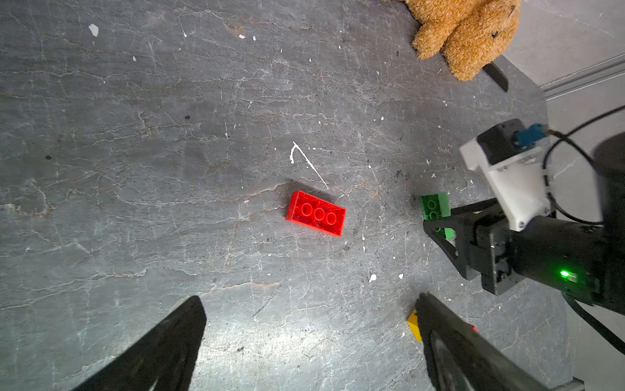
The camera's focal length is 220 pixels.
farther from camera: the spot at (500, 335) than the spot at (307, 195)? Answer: yes
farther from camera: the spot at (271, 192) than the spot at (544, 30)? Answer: no
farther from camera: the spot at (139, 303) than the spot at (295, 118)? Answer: no
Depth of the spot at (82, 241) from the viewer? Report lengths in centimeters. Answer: 17.2 cm
